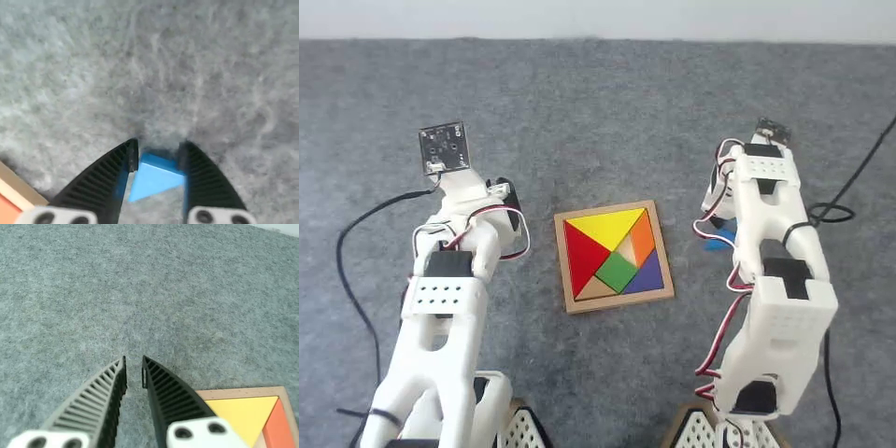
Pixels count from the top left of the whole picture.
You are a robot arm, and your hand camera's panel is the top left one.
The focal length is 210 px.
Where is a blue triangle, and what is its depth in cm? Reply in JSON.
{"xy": [154, 179], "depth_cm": 12.0}
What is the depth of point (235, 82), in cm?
10.2
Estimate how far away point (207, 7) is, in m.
0.090
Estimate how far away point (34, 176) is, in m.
0.130
